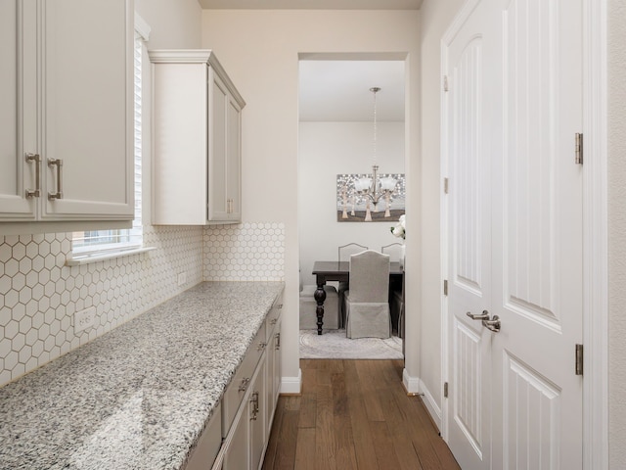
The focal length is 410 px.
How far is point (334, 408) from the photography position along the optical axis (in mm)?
2951

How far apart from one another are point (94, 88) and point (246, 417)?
4.16ft

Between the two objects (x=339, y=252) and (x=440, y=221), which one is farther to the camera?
(x=339, y=252)

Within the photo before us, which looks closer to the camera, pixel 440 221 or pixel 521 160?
pixel 521 160

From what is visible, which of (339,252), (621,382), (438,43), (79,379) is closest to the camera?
(621,382)

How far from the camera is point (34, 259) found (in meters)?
1.33

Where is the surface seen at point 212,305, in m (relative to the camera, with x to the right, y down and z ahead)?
(-0.54, 0.38, 2.23)

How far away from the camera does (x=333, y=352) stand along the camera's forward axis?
4184 mm

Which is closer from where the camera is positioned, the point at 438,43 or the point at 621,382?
the point at 621,382

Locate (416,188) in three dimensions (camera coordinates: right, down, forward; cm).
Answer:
(78, -35, 314)

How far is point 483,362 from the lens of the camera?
74.3 inches

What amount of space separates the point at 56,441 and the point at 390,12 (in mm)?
3278

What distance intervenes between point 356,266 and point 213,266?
1836 mm

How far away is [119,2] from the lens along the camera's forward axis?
1201 mm

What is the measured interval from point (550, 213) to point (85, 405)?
145 centimetres

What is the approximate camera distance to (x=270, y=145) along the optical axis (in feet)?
10.3

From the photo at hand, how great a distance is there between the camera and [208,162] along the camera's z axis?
223cm

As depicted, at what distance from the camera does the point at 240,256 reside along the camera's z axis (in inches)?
124

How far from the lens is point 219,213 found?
2.45m

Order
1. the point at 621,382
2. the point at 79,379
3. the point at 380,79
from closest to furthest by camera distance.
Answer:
the point at 621,382 < the point at 79,379 < the point at 380,79

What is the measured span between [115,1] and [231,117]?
1578mm

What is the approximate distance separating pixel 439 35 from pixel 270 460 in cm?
271

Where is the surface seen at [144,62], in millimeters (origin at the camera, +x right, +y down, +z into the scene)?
(-856, -875, 2098)
